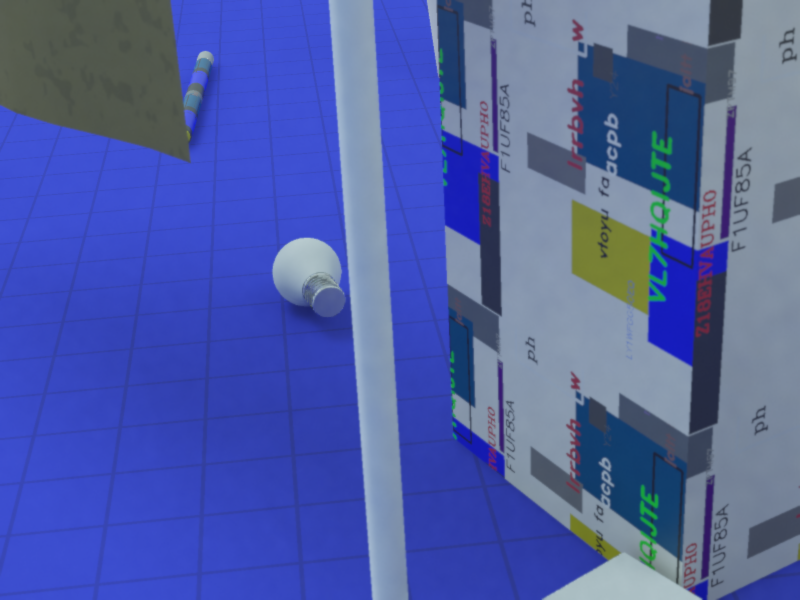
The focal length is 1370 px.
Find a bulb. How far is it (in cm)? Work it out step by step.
Location: (310, 276)
Endpoints: (299, 305), (327, 245)
Span in the image = √((327 - 299)² + (305 - 245)²) = 66 px
Actual span ≈ 2.3 cm
Distance from the camera = focal length · actual span / span in the image = 1370 · 2.3 / 66 = 47.7 cm
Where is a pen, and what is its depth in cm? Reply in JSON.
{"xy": [197, 90], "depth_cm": 69.1}
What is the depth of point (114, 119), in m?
0.268
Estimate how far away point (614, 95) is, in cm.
28.9
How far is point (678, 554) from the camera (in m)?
0.313
